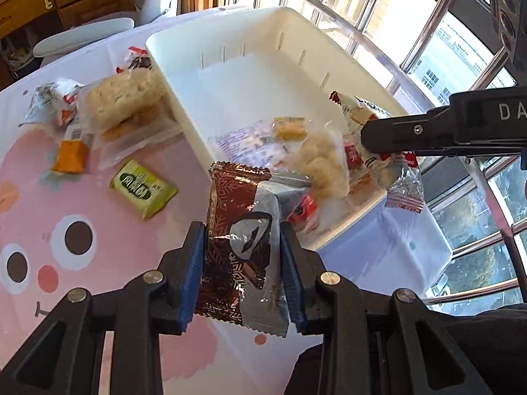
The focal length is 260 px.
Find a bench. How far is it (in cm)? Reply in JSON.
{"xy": [29, 199], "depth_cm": 26.7}
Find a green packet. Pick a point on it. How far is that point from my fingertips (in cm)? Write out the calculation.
Where the fingertips would meet: pixel (236, 232), depth ≈ 13.1 cm
Green packet: pixel (142, 189), depth ≈ 27.3 cm
Ahead = object depth − fingertip depth = 27.3 − 13.1 = 14.2 cm
Right of the fingertips ≈ -10.5 cm
Down from the fingertips ≈ -0.8 cm
Total distance = √(ahead² + right² + down²) = √(14.2² + (-10.5)² + (-0.8)²) = 17.7 cm
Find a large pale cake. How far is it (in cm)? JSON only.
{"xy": [124, 99], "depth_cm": 26.7}
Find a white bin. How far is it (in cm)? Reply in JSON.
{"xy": [303, 44], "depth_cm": 37.7}
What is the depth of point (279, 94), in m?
0.376
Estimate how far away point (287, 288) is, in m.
0.089
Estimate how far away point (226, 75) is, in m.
0.386
